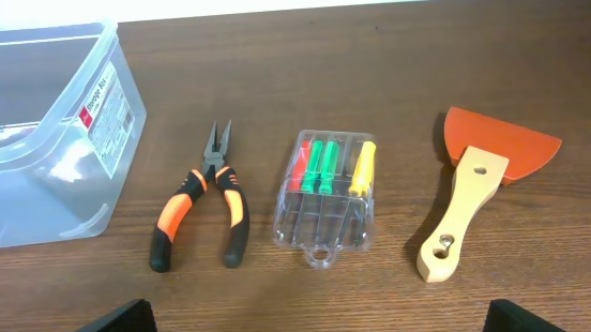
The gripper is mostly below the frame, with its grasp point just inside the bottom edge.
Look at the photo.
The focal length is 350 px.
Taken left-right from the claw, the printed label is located 16.8 centimeters left.
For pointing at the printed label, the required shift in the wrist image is up.
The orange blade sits 27.6 centimeters from the gripper's fingertips.
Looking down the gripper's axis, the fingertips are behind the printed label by 20.0 centimeters.
